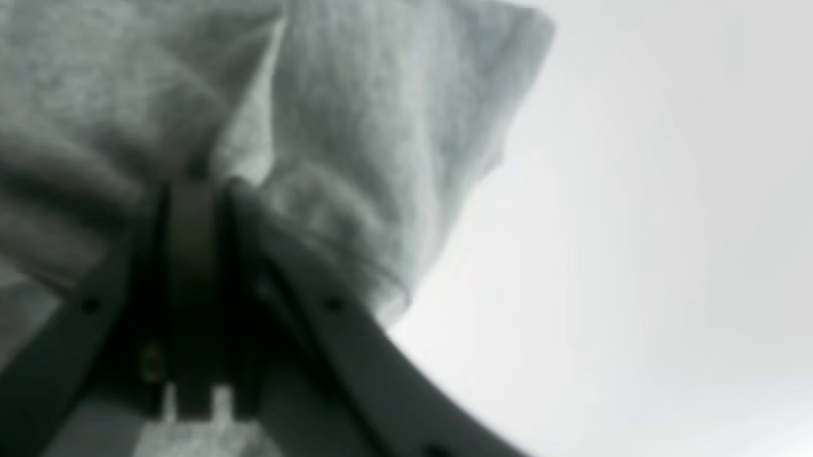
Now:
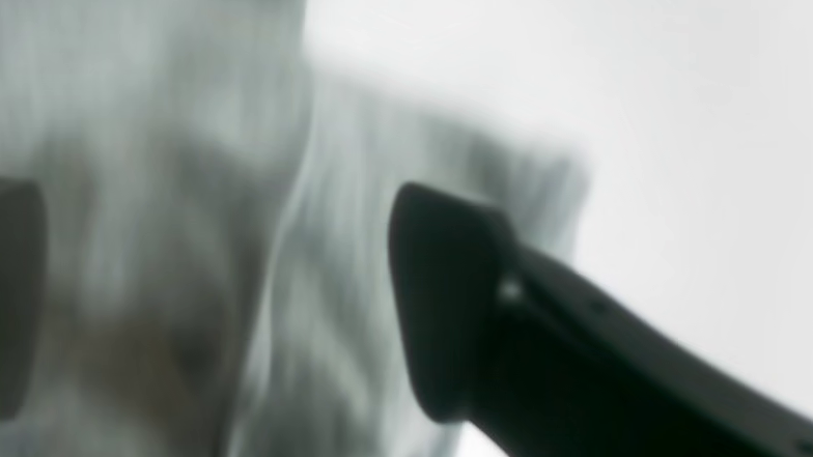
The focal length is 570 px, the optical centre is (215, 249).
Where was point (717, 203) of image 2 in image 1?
[607, 139]
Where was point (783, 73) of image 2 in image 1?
[678, 15]
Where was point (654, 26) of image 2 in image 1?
out of view
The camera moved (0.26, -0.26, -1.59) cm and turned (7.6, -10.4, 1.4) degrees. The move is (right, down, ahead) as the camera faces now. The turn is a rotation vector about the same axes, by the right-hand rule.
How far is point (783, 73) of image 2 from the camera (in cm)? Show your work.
Same point in image 1: (678, 15)
Lens distortion: too large to triangulate
Depth ≈ 20.9 cm
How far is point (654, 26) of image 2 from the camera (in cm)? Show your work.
Same point in image 1: out of view, so can't triangulate
Depth ≈ 20.2 cm
